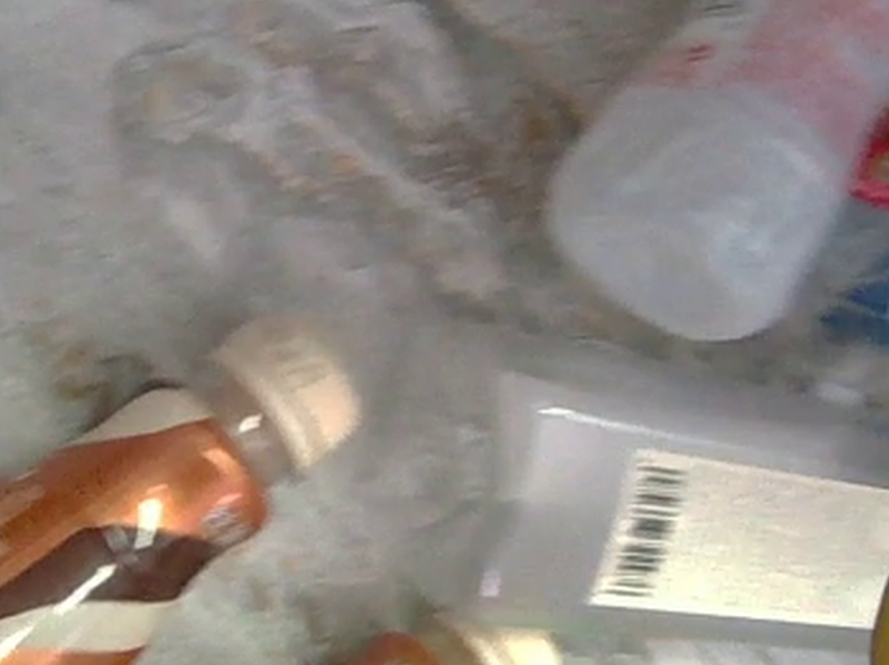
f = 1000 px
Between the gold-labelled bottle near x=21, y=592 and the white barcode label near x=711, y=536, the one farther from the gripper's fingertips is the white barcode label.
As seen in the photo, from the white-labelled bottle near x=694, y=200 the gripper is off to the left.
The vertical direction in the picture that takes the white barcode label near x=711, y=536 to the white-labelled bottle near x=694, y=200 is up.
